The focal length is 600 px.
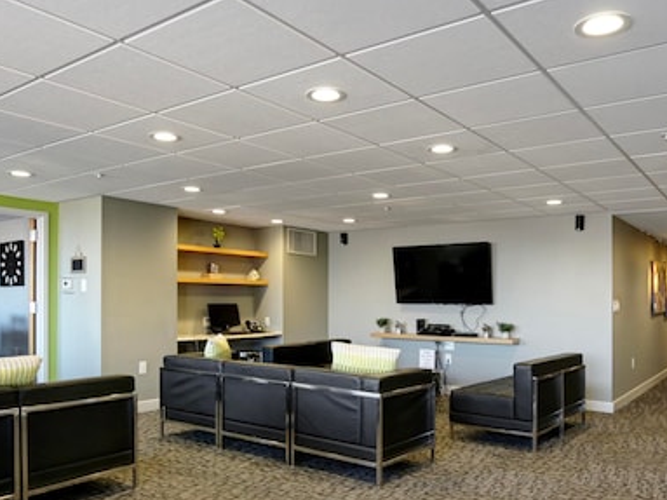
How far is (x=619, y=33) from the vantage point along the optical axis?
2527mm

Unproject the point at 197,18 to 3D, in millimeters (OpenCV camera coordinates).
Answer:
(-544, -936, 2537)

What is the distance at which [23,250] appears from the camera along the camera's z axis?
8.32 m

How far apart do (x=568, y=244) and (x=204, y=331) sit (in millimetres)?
5238

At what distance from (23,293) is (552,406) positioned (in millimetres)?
6908

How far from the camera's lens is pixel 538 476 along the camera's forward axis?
460 centimetres

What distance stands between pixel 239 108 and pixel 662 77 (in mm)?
2331

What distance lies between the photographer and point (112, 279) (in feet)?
23.5

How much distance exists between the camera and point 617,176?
5.32m

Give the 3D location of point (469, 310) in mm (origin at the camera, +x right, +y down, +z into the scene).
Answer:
(1979, 887, 8628)

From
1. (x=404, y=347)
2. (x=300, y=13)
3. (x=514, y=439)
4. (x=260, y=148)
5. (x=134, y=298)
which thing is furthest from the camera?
(x=404, y=347)

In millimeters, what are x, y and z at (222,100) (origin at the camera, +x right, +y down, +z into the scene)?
(-627, -850, 3541)

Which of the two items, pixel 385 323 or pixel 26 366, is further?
pixel 385 323

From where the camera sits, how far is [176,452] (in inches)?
214

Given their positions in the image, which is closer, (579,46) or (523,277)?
(579,46)

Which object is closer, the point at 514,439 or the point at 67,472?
the point at 67,472

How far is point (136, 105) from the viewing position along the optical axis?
12.1ft

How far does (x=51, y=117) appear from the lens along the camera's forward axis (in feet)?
13.1

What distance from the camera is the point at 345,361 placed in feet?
16.7

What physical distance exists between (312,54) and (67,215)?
18.5 feet

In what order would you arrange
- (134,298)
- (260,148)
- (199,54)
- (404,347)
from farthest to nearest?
(404,347) → (134,298) → (260,148) → (199,54)

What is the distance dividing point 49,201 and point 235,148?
3947 mm

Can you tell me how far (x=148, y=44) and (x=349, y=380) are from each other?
2809 millimetres
